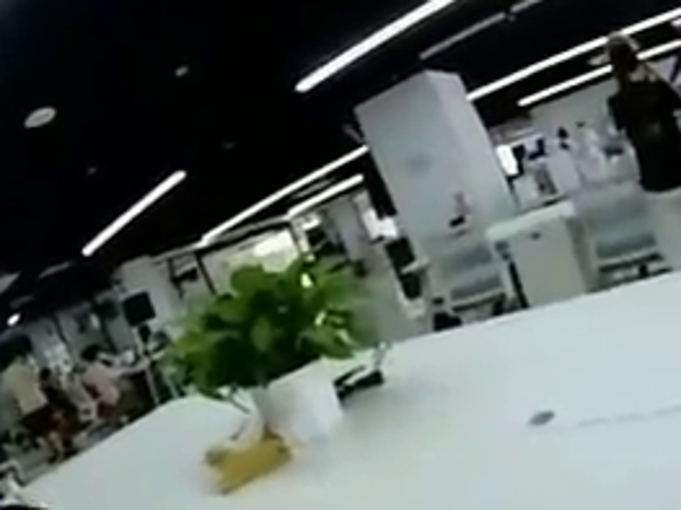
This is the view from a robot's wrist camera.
* **camera distance difference pixel <130, 371> vs pixel <576, 260> (m):** 2.4
* **pixel <521, 161> behind pixel <94, 431> (depth) (m):** 0.8
* **pixel <141, 381> z-depth (m):** 5.4
* **depth at pixel <6, 340> (m):** 5.2
* **pixel <327, 223> z distance from camera (m):** 5.9
* **point-to-point distance pixel <521, 161>–pixel <141, 381> (m):** 4.9
